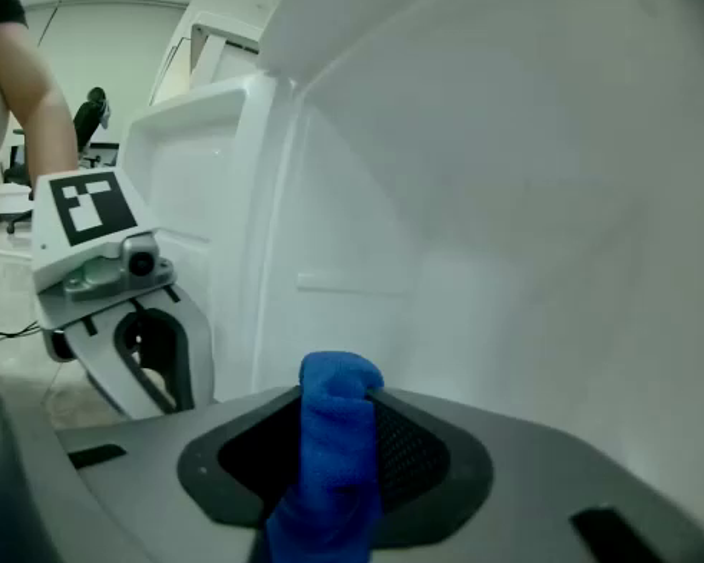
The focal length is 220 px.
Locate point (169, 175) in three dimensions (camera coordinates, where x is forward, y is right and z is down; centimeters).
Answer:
(21.5, -24.0, -14.6)

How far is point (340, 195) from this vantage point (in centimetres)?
17.4

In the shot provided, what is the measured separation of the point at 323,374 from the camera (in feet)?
0.323

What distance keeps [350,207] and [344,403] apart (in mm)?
151

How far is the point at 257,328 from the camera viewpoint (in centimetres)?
17.6

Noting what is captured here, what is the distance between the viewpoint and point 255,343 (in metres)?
0.180

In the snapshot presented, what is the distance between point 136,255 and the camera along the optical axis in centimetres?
10.0

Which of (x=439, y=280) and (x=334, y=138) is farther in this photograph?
(x=439, y=280)

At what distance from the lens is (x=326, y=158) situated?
0.514ft

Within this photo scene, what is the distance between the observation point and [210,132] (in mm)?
189

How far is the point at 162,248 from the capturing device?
23.2 centimetres

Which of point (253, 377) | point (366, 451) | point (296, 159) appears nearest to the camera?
point (366, 451)

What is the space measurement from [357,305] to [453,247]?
11.7 cm

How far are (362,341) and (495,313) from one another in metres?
0.135

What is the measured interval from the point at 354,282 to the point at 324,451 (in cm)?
14.7

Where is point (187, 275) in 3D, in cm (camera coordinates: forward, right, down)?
(22.8, -20.7, -0.8)

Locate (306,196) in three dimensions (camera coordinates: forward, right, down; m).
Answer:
(0.160, -0.035, -0.066)

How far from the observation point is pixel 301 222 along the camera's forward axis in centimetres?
16.4

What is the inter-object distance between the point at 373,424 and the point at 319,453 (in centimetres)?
2.8

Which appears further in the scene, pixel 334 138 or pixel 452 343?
pixel 452 343

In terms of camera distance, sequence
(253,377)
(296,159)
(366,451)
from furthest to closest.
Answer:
(253,377), (296,159), (366,451)

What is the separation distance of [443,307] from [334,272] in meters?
0.125

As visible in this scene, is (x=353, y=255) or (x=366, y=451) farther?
(x=353, y=255)
